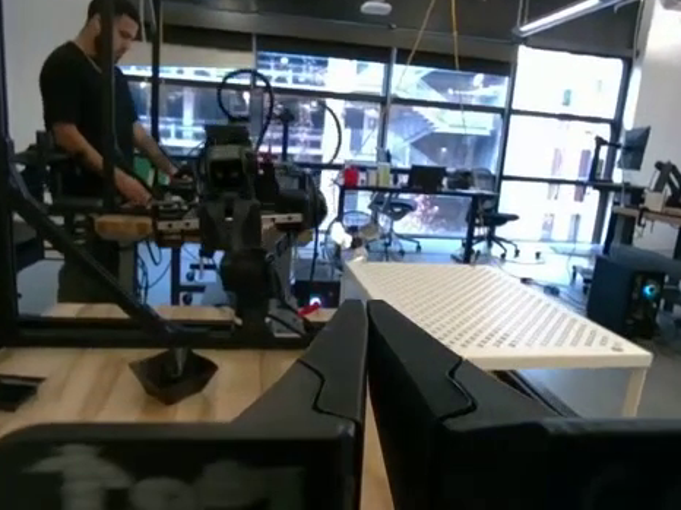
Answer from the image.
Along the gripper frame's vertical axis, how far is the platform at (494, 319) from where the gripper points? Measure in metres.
0.20 down
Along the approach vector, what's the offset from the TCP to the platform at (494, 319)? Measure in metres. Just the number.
0.35
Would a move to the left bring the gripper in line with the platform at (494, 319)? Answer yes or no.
No
